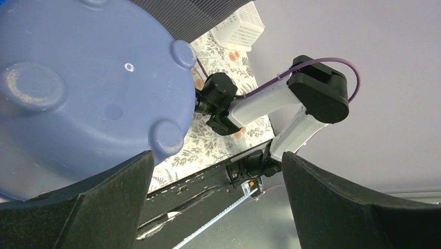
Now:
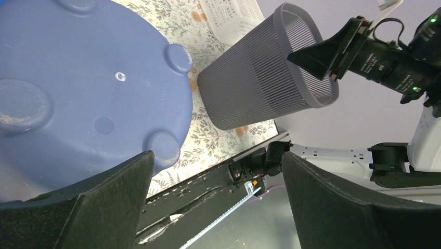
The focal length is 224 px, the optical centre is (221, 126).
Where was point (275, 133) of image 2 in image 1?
[272, 136]
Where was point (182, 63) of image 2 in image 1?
[186, 58]
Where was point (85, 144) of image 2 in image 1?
[95, 128]
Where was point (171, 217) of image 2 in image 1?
[168, 214]
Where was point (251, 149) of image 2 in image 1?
[249, 151]
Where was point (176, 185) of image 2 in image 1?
[174, 183]
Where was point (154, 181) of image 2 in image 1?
[153, 178]
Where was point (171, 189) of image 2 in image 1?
[169, 187]
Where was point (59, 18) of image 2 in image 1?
[74, 10]
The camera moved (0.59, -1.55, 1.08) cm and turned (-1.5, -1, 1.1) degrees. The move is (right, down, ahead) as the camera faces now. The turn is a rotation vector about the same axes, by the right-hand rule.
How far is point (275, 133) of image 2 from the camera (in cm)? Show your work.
In image 1: (272, 136)
Lens distortion: small
Without the rotation = (272, 136) rotated by (1.5, 1, -1.1) degrees = (276, 129)
Parallax in y = 129 − 133 = -4 px, too small to triangulate
Depth by eye ≈ 89.0 cm
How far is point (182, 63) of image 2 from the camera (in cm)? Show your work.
In image 1: (186, 58)
Lens distortion: small
Without the rotation = (186, 58) rotated by (1.5, 1, -1.1) degrees = (188, 52)
Parallax in y = 52 − 63 = -11 px
Pixels from centre = 52 − 126 = -74 px
Depth = (focal length × move down − pixels from centre × move ahead) ÷ parallax = (224 × (-1.55) − (-74) × 1.08) ÷ (-11) = (-347.2 − (-79.92)) ÷ (-11) = -267.28 ÷ (-11) = 24.3 cm
